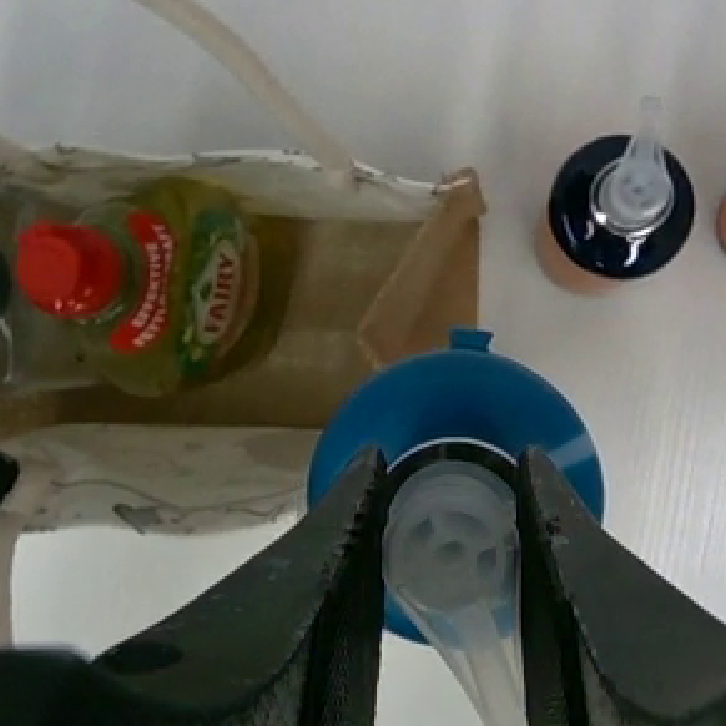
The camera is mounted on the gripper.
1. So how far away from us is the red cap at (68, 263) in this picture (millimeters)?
~301 millimeters
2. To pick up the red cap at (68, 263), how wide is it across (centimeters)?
~3.4 centimeters
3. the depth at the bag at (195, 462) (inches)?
~16.0 inches
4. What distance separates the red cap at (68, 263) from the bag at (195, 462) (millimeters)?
~130 millimeters
